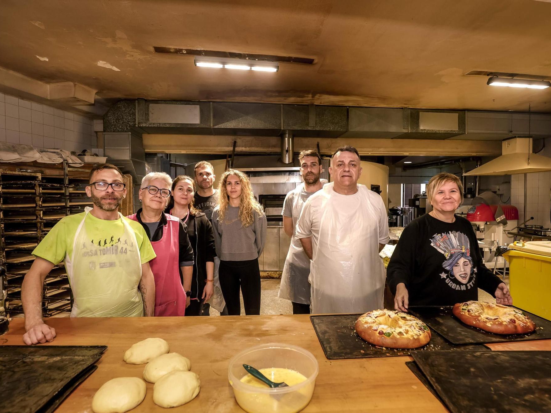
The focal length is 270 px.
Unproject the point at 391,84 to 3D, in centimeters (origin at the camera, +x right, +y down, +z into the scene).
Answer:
(160, -170, 385)

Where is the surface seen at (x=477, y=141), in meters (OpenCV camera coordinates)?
(4.10, -1.32, 5.73)

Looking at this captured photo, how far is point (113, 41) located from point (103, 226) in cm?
227

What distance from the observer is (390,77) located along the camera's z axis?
3652mm

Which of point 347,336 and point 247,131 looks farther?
point 247,131

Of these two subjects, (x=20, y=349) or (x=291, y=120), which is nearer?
(x=20, y=349)

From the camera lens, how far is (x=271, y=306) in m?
3.72

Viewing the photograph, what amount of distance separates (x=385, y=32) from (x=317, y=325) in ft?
8.97

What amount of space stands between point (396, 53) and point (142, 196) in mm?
2998

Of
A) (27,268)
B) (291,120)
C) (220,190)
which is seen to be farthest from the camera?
(291,120)

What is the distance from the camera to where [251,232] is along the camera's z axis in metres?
2.50

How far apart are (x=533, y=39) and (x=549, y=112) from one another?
326cm

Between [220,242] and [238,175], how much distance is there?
64 centimetres

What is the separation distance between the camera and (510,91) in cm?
416

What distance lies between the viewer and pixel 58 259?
1.34 meters

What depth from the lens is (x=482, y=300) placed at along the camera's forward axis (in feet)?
13.8

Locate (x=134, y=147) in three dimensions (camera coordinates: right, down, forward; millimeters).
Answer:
(-2326, -978, 4359)

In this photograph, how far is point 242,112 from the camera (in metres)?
4.43

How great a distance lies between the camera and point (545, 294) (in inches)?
107

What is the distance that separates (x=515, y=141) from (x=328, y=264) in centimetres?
550

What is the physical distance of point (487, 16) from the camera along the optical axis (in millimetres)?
2433

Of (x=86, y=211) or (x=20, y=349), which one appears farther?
(x=86, y=211)

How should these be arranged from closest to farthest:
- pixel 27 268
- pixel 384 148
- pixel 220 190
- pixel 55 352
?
pixel 55 352 < pixel 220 190 < pixel 27 268 < pixel 384 148
